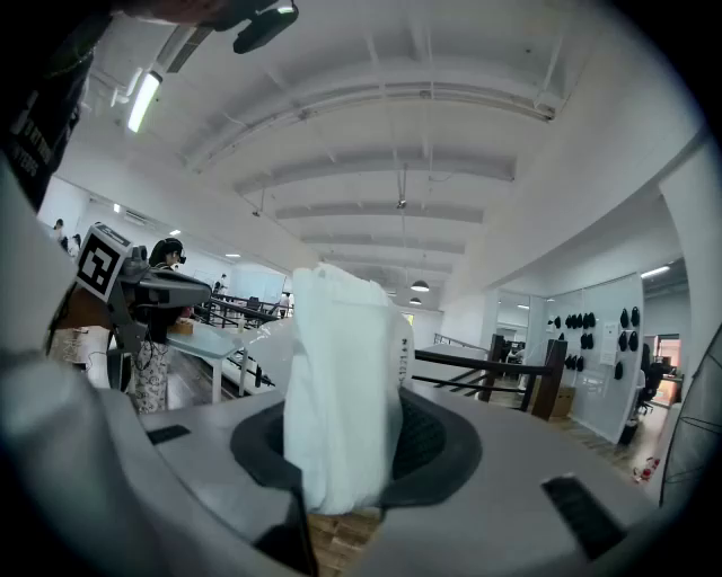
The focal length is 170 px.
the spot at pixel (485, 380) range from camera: 2.07 metres.
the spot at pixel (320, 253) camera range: 6.21 metres.
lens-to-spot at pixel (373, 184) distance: 2.85 metres.
